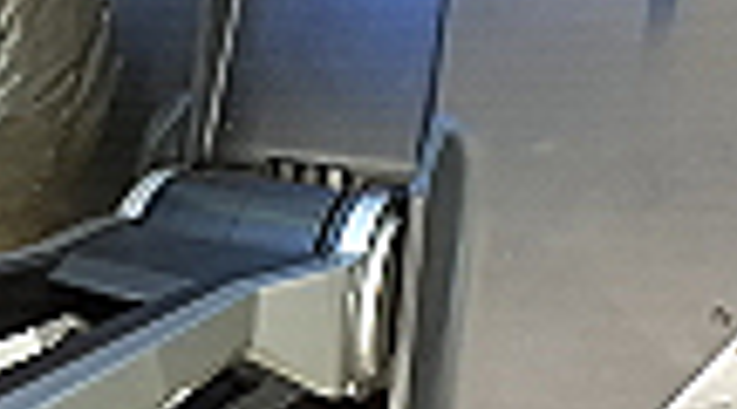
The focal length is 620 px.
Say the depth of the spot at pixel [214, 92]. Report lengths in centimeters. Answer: Approx. 45.0 cm
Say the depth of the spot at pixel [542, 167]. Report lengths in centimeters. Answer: Approx. 38.0 cm
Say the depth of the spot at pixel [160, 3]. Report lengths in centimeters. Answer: Approx. 45.0 cm
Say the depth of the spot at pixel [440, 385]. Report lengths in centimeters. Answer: Approx. 38.1 cm
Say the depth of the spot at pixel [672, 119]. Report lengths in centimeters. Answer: Approx. 36.5 cm
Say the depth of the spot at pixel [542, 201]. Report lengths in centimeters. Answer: Approx. 38.0 cm
